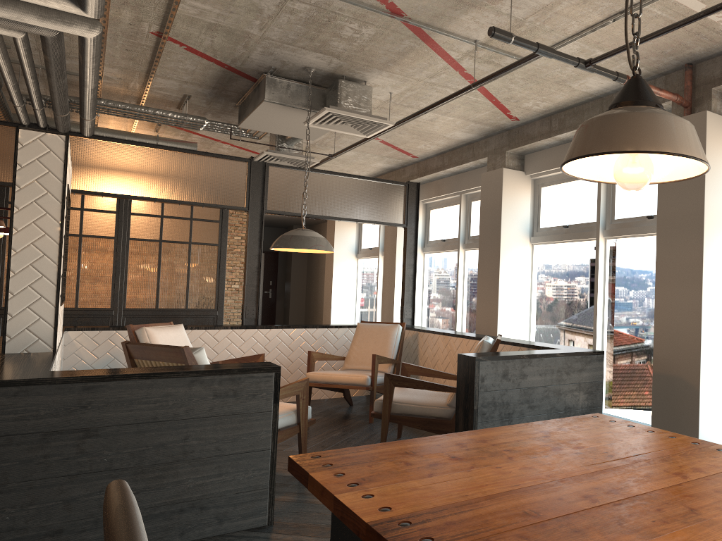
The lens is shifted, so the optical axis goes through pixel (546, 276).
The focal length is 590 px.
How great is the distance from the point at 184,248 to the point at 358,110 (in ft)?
12.4

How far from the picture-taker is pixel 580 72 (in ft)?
15.9

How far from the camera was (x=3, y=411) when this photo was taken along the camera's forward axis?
95.5 inches

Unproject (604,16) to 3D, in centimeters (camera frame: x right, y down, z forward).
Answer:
(38, -172, 388)

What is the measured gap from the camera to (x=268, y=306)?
45.0ft

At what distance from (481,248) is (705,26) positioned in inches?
147

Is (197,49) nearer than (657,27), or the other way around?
(657,27)

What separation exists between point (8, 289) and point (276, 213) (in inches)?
149

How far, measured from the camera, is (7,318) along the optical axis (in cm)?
330

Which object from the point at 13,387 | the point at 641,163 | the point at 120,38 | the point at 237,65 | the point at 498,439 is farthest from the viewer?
the point at 237,65

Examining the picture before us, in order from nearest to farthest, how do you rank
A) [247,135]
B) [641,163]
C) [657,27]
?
[641,163] < [657,27] < [247,135]

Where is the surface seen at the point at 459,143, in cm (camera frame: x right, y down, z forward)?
(-109, -166, 729)

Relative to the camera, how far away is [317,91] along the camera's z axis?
536cm

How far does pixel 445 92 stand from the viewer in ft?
17.9

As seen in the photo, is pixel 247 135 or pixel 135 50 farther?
pixel 247 135

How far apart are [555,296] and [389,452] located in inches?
195

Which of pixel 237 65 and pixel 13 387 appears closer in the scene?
pixel 13 387

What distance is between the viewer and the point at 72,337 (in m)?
5.24

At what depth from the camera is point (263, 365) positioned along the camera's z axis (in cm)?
313

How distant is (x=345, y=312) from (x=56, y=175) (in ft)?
25.7

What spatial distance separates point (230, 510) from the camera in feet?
9.67

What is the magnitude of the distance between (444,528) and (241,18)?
4.19 metres

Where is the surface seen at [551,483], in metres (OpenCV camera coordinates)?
(0.01, 0.50, 1.42)
